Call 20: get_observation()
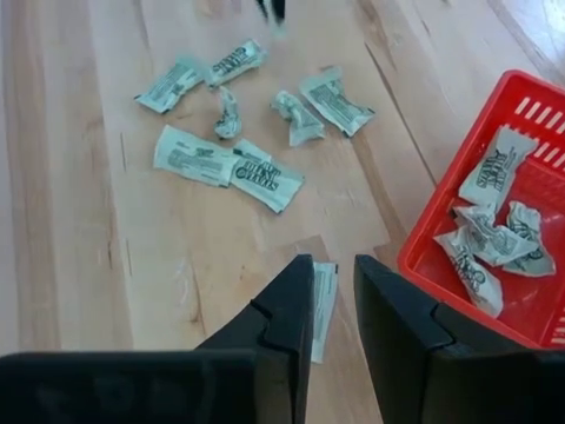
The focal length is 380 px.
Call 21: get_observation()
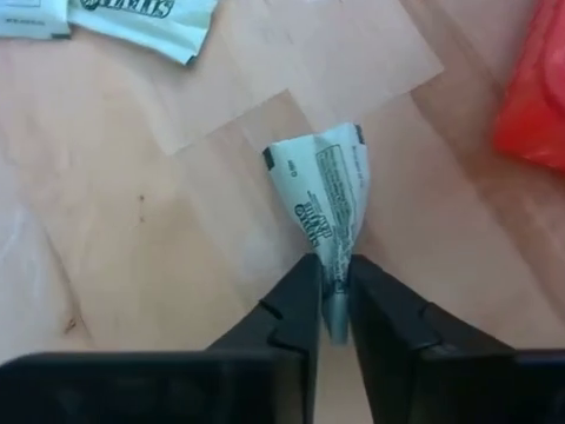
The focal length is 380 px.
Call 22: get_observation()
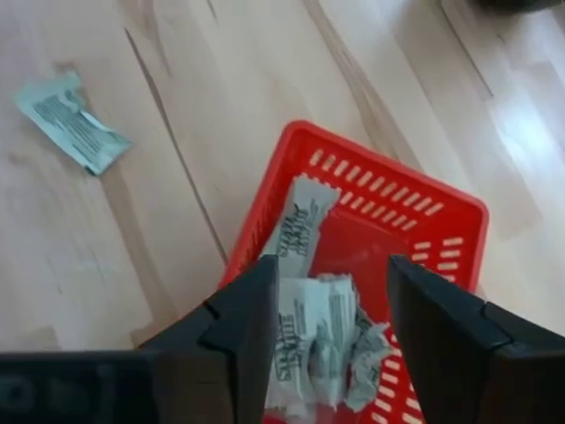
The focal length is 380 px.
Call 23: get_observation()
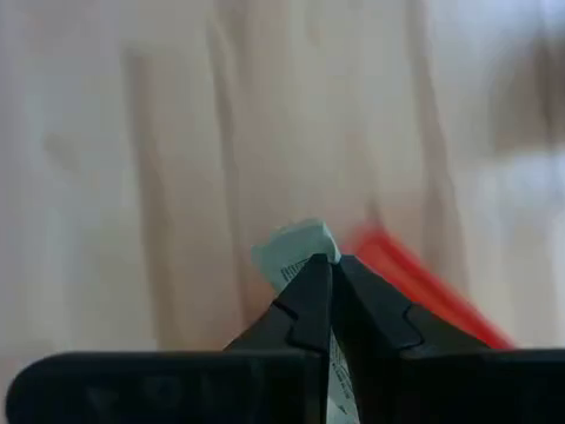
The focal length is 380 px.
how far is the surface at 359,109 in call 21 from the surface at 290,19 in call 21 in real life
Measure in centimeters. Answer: Best guess: 3.6 cm.
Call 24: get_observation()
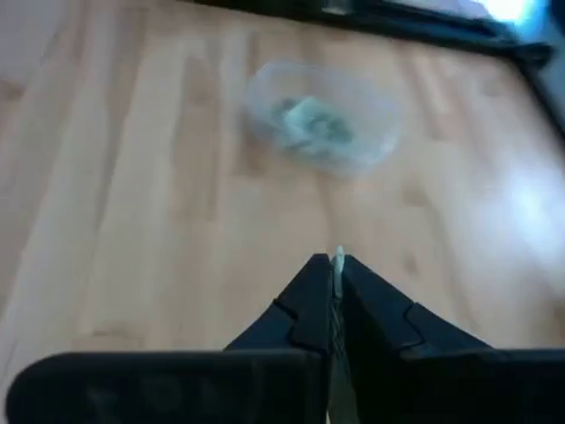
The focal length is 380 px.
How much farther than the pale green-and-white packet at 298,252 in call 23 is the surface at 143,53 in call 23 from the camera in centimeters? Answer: By about 8.1 cm.
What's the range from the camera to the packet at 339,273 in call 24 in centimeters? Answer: Approximately 9.5 cm.
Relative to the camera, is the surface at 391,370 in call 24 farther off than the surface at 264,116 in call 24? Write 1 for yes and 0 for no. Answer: 0
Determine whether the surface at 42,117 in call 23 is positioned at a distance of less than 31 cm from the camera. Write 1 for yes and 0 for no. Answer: 1
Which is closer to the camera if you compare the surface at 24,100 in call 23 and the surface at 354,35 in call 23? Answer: The surface at 24,100 in call 23 sits closer.
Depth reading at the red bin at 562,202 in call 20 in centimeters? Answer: Looks like 24.8 cm.
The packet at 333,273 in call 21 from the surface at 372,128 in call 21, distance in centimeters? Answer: They're about 4.4 cm apart.
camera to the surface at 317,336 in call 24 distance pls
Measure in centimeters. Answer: 6.3 cm from the camera.
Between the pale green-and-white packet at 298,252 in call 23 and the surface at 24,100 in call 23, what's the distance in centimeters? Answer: Somewhere around 15.4 cm.
